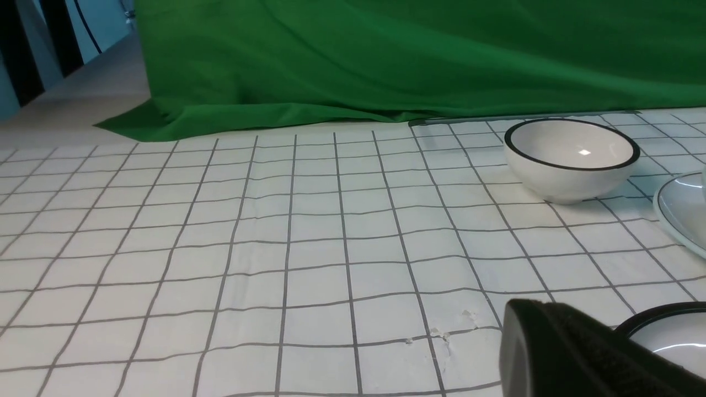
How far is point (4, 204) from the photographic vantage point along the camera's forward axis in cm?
48.6

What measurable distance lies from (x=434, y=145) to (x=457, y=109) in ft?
0.29

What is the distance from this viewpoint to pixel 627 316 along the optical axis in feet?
1.10

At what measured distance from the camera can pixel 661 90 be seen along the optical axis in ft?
2.10

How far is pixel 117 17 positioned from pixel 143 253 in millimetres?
1052

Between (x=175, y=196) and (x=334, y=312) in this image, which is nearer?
(x=334, y=312)

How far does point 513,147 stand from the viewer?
1.462ft

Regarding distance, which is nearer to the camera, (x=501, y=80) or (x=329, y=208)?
(x=329, y=208)

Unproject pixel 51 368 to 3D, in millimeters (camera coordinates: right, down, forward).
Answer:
(-188, 101, 309)

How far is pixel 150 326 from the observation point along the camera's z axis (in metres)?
0.34

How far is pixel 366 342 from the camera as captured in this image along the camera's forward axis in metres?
0.32

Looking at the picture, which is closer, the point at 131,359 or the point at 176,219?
the point at 131,359

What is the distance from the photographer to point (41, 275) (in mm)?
389

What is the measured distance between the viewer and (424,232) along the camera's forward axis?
0.42 metres

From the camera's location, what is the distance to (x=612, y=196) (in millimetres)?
468

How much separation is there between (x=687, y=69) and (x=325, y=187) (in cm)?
49.6

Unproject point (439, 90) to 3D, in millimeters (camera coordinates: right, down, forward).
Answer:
(106, -144, 630)

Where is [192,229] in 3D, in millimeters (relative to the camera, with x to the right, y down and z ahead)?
(-143, 22, 439)

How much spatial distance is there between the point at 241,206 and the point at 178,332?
161 millimetres

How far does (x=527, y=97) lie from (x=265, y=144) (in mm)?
334

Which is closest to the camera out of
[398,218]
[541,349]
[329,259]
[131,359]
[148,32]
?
[541,349]

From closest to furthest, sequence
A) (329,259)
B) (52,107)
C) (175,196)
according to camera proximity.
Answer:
(329,259)
(175,196)
(52,107)

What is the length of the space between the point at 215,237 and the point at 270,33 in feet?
0.95
